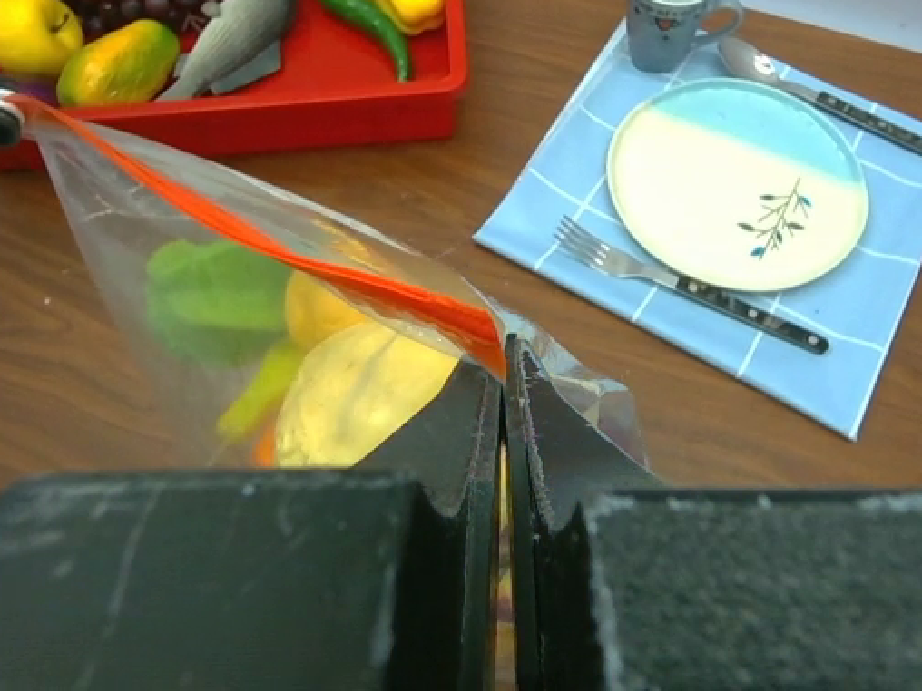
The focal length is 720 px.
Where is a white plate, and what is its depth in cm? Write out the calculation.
Location: (735, 182)
Edges: (613, 137), (861, 232)
Size in the image = √((861 − 613)² + (232 − 137)²) = 266 px
True size ≈ 20.9 cm
Depth = focal length × true size / size in the image = 720 × 20.9 / 266 = 56.6 cm
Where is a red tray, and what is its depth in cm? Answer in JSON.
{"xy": [336, 93], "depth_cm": 53.8}
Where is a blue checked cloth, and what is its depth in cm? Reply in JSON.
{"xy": [855, 305], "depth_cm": 52.7}
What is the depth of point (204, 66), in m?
0.618
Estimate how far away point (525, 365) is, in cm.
12.6
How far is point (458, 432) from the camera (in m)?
0.094
